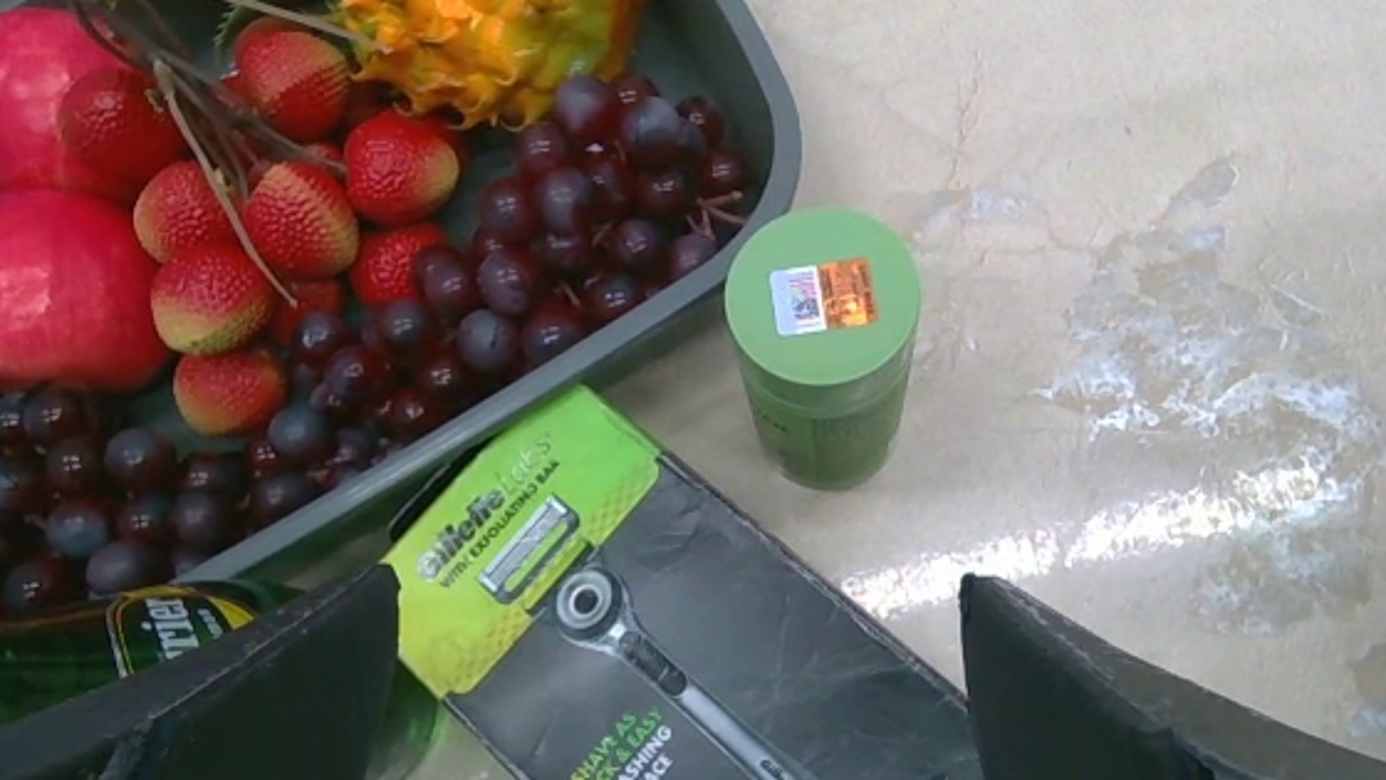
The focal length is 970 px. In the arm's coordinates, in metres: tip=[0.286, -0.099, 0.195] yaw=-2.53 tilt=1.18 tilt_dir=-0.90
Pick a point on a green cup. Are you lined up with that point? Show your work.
Green cup: pixel (825, 290)
Spot straight below the gripper: (757, 676)
Gap right in the image ≈ 0.023 m
Gap up in the image ≈ 0.087 m
Image right, in the arm's axes = (cos(yaw), sin(yaw)) = (cos(-2.53), sin(-2.53)) = (-0.819, -0.574)
Image up, in the arm's axes = (-sin(yaw), cos(yaw)) = (0.574, -0.819)
Move = gap right · image right + gap up · image up = 0.023 · (-0.819, -0.574) + 0.087 · (0.574, -0.819) = (0.031, -0.084) m
Target = tip + move = (0.286, -0.099) + (0.031, -0.084) = (0.317, -0.183) m
Length of the move = √(0.031² + (-0.084)²) = 0.090 m
Lined up (within 0.02 m)? 0.090 ≥ 0.02, so no
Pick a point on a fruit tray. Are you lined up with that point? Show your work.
Fruit tray: pixel (699, 45)
Spot straight below the gripper: (757, 676)
Gap right in the image ≈ -0.020 m
Gap up in the image ≈ 0.230 m
Image right, in the arm's axes = (cos(yaw), sin(yaw)) = (cos(-2.53), sin(-2.53)) = (-0.819, -0.574)
Image up, in the arm's axes = (-sin(yaw), cos(yaw)) = (0.574, -0.819)
Move = gap right · image right + gap up · image up = -0.020 · (-0.819, -0.574) + 0.230 · (0.574, -0.819) = (0.148, -0.177) m
Target = tip + move = (0.286, -0.099) + (0.148, -0.177) = (0.434, -0.276) m
Length of the move = √(0.148² + (-0.177)²) = 0.231 m
Lined up (within 0.02 m)? 0.231 ≥ 0.02, so no
